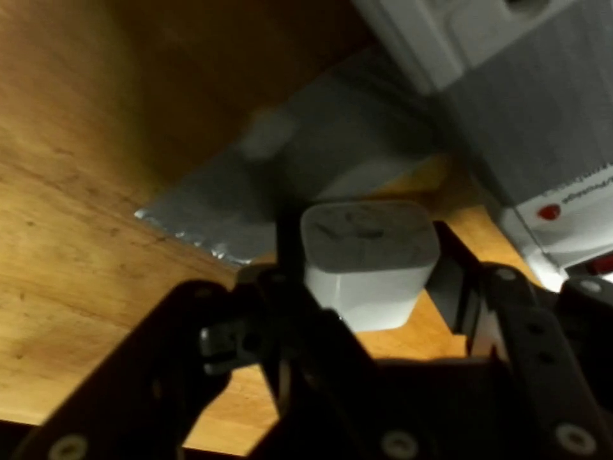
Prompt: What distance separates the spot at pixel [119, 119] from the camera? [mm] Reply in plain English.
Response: The depth at the spot at pixel [119, 119] is 124 millimeters.

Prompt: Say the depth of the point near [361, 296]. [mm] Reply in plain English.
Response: The estimated depth of the point near [361, 296] from the camera is 150 millimeters.

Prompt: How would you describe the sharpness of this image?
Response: The image is somewhat blurry, with soft detail across much of the view.

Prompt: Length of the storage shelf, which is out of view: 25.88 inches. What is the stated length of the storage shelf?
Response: 25.88 inches

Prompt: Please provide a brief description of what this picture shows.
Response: A black gripper is positioned around a small white object with rounded corners above a wooden surface, with a piece of grey material and a grey and white object nearby.

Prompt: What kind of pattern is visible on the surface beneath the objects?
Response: Wood grain

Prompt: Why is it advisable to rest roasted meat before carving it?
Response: Resting the meat allows it to retain more of its juices when it is carved.

